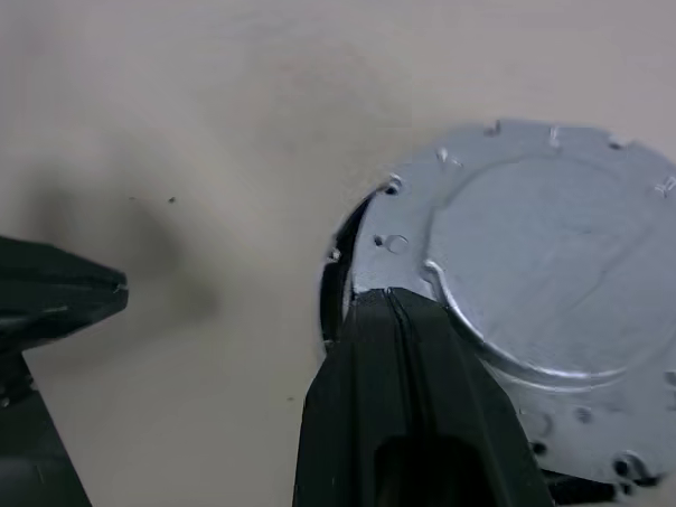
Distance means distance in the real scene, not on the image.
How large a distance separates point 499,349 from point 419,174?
0.150 ft

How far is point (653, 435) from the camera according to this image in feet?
0.267

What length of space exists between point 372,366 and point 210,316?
0.079 metres

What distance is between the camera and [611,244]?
0.095 metres

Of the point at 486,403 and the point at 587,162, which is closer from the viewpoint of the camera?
the point at 486,403

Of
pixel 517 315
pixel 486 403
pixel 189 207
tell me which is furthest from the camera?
pixel 189 207

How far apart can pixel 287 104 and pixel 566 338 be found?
126 mm

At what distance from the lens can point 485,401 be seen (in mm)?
61

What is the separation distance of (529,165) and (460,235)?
0.085 feet

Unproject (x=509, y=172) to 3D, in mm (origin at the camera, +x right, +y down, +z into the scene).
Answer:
(41, -19, 105)

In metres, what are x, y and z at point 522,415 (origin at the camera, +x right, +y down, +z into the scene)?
(0.035, 0.031, 0.085)

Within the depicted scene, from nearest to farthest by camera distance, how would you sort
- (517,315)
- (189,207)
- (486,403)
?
(486,403), (517,315), (189,207)

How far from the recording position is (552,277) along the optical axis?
93 mm

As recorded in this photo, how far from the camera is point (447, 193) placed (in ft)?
0.346

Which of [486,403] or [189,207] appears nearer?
[486,403]

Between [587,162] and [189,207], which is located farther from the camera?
[189,207]

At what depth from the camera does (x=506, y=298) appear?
0.298 feet

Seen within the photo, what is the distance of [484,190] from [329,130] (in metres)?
0.076

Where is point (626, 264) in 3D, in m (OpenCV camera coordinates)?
(0.061, 0.002, 0.093)

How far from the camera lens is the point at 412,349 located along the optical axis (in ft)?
0.235

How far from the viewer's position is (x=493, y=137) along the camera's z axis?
11.0 cm

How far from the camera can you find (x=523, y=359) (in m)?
0.085

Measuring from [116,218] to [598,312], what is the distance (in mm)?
144
